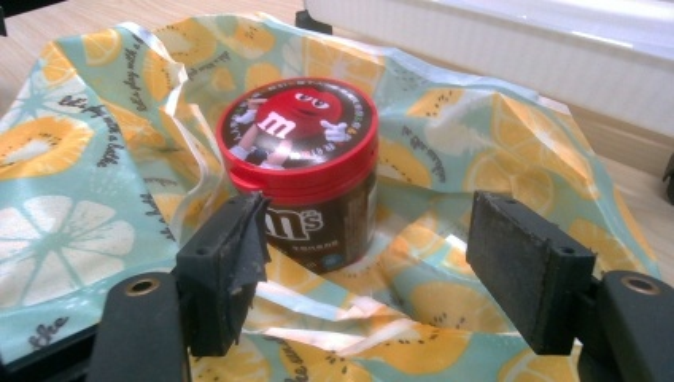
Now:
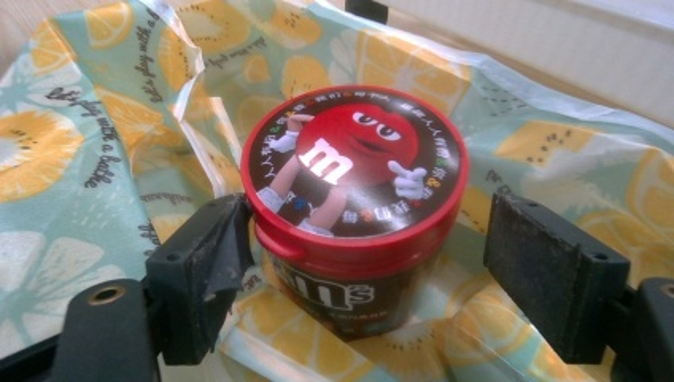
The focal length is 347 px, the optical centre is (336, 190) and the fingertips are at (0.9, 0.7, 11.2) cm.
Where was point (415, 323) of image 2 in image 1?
[365, 259]
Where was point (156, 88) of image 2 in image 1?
[141, 99]
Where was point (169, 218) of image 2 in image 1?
[162, 196]
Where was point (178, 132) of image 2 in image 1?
[163, 132]
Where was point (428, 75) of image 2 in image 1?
[355, 65]
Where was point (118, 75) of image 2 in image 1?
[110, 88]
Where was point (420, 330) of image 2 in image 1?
[368, 261]
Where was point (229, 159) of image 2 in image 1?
[209, 150]
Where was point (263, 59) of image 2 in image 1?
[227, 71]
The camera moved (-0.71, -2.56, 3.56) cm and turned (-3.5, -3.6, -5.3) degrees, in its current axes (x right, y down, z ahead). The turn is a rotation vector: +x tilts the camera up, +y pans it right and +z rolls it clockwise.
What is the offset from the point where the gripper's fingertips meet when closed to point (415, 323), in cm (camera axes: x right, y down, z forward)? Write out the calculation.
Match in image 1: (365, 259)
Lens distortion: small
Corrected for the turn = (365, 259) rotated by (3.5, 3.6, 5.3) degrees = (381, 241)
Parallax in y = 241 - 323 = -82 px
Pixels from centre = 241 - 190 = 51 px
Depth = (focal length * move down - pixels from centre * move ahead) / parallax = (347 * (-2.56) - 51 * 3.56) / (-82) = (-888.32 - 181.56) / (-82) = -1069.88 / (-82) = 13.0 cm
Right of the camera = (x - centre x) * depth / focal length = (415 - 336) * 13.0 / 347 = 3.0 cm
Down from the camera = (y - centre y) * depth / focal length = (323 - 190) * 13.0 / 347 = 5.0 cm
From the fingertips = (right, down, depth) - fingertips = (3.0, 5.0, 13.0) - (0.9, 0.7, 11.2) = (2.1, 4.3, 1.8) cm
If I closed now, would that point be between the fingertips? no
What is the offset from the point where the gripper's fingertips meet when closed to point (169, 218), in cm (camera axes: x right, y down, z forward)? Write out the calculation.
Match in image 1: (162, 196)
Lens distortion: small
Corrected for the turn = (162, 196) rotated by (3.5, 3.6, 5.3) degrees = (189, 160)
Parallax in y = 160 - 218 = -58 px
Pixels from centre = 160 - 190 = -30 px
Depth = (focal length * move down - pixels from centre * move ahead) / parallax = (347 * (-2.56) - (-30) * 3.56) / (-58) = (-888.32 - (-106.8)) / (-58) = -781.52 / (-58) = 13.5 cm
Right of the camera = (x - centre x) * depth / focal length = (169 - 336) * 13.5 / 347 = -6.5 cm
Down from the camera = (y - centre y) * depth / focal length = (218 - 190) * 13.5 / 347 = 1.1 cm
From the fingertips = (right, down, depth) - fingertips = (-6.5, 1.1, 13.5) - (0.9, 0.7, 11.2) = (-7.4, 0.4, 2.3) cm
If I closed now, would that point be between the fingertips? no
